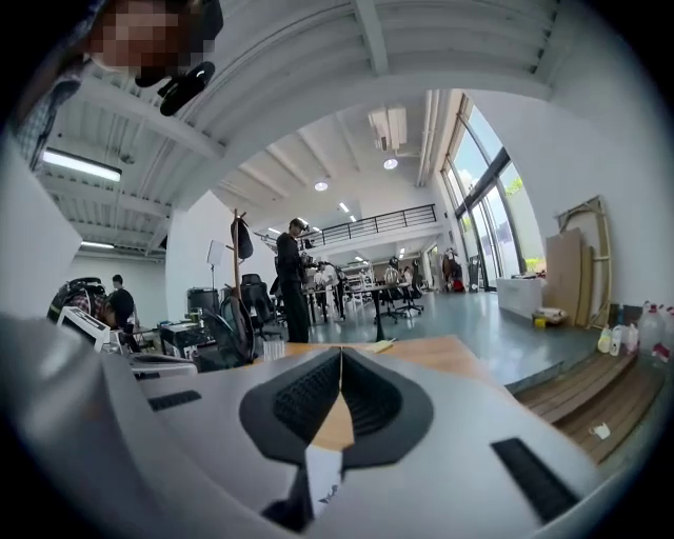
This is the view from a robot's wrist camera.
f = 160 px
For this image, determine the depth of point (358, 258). Point (358, 258) has a depth from the camera of 614.2 cm.
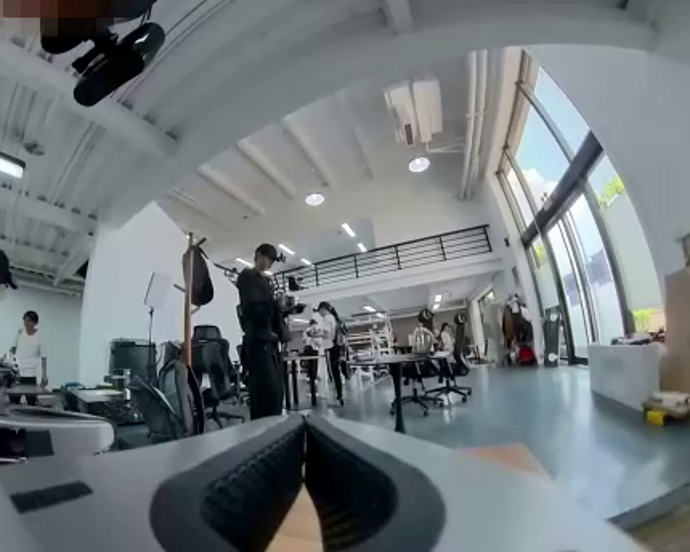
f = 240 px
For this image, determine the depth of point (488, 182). Point (488, 182) has a depth from the camera of 503.4 cm.
